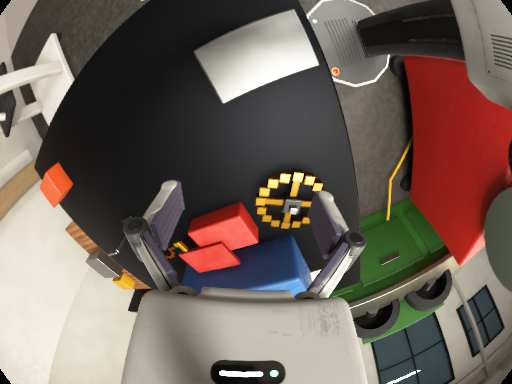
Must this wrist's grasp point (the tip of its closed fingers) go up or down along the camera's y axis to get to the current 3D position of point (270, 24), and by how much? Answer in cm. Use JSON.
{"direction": "up", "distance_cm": 38.0}

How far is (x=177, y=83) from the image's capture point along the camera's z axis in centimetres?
41.8

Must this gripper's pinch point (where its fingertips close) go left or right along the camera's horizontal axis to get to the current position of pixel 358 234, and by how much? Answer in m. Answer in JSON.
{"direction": "right", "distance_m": 0.065}

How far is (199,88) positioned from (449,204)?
5.182 feet

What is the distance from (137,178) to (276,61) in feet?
1.929

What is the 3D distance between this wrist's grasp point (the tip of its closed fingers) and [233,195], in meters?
0.503

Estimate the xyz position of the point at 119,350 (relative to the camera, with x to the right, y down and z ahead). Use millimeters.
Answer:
(-1615, 1875, 1211)

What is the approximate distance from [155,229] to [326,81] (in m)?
0.517

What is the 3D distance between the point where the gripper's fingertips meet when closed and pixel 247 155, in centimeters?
42.9

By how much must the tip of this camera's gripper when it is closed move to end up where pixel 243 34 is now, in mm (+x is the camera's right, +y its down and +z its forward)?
(-22, -358, 179)

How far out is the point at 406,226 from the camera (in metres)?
1.414

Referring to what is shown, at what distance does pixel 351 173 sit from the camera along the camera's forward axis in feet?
1.917

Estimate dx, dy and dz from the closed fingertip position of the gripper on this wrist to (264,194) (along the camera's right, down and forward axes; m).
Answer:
(0.032, 0.003, 0.437)

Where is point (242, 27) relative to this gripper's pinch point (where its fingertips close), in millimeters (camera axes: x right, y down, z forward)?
(-24, -373, 169)

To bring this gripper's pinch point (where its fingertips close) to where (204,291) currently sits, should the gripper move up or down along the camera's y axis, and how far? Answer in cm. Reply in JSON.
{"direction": "down", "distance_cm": 2.9}

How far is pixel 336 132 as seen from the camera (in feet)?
1.651

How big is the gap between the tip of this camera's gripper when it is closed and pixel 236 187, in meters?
0.483

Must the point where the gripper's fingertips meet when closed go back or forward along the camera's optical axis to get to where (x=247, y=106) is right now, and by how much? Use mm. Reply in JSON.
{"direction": "forward", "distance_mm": 329}

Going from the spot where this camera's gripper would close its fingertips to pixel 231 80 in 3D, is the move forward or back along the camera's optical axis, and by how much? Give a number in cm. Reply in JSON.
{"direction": "forward", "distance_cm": 24.5}

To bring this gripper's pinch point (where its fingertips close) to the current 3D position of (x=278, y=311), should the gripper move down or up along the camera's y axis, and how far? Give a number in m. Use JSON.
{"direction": "down", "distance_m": 0.031}
